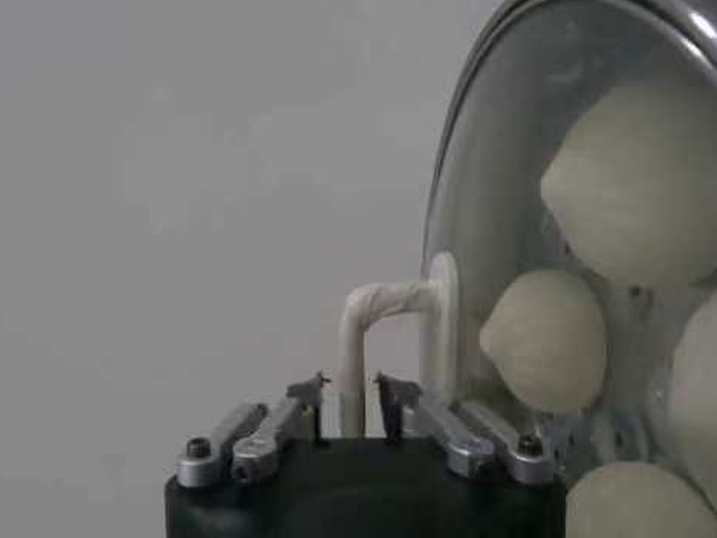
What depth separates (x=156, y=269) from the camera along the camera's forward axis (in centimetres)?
49.5

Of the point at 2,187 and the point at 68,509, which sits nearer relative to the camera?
the point at 2,187

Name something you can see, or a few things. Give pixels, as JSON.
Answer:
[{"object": "baozi", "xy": [650, 173]}, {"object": "handle", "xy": [360, 333]}, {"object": "lid", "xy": [505, 188]}]

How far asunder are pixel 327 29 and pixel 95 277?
345 mm

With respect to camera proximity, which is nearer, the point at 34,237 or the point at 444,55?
the point at 34,237

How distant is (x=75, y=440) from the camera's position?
49.2 centimetres

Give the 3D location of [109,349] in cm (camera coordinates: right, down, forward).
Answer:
(-25.2, 8.1, 48.8)

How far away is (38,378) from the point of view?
0.477 meters

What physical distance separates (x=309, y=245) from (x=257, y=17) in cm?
23.4

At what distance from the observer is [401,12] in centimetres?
53.1

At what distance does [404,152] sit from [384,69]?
3.50 inches

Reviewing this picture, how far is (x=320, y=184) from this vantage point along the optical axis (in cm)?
52.5

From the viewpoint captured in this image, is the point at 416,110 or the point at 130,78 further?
the point at 416,110

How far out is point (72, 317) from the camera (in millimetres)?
478

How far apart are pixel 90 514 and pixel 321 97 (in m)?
0.502

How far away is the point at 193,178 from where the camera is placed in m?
0.497

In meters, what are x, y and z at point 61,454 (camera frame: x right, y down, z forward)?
(-0.304, 0.190, 0.490)

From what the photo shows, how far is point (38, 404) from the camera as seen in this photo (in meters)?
0.479
